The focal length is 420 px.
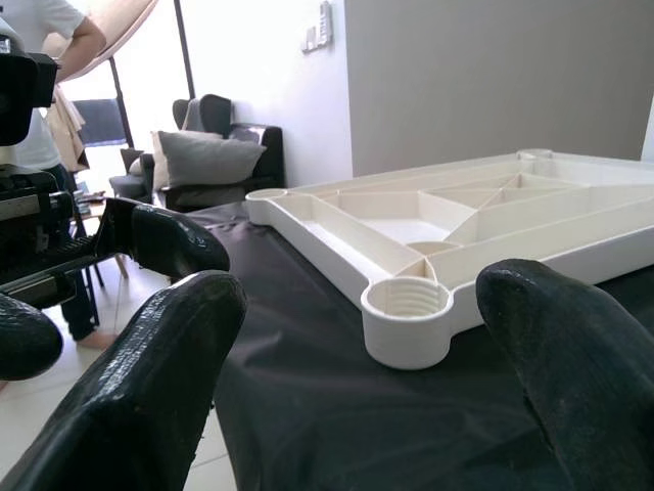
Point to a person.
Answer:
(40, 40)

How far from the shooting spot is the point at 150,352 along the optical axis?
0.064 meters

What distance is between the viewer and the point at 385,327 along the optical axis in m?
0.225

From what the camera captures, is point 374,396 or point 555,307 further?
point 374,396

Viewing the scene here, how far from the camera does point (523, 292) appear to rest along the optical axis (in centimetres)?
8.5

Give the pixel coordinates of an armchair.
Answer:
(271,159)

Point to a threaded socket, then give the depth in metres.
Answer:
(406, 304), 0.253 metres

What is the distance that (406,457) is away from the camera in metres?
0.177

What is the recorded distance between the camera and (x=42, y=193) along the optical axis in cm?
18.7

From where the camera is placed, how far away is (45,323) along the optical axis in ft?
0.444

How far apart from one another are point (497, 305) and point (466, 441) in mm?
119

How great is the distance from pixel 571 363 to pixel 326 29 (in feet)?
3.934

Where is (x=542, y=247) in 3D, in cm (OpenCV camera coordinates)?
(15.6, 0.5, 30.1)

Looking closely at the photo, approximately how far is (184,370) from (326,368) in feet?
0.585

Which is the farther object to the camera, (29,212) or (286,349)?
(286,349)

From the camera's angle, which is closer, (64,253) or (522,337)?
(522,337)

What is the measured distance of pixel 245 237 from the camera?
49.9 cm

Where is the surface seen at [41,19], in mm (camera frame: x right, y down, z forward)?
(-716, -546, 1018)

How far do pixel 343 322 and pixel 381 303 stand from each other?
4.4 cm

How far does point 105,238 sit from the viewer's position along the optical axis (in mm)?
194
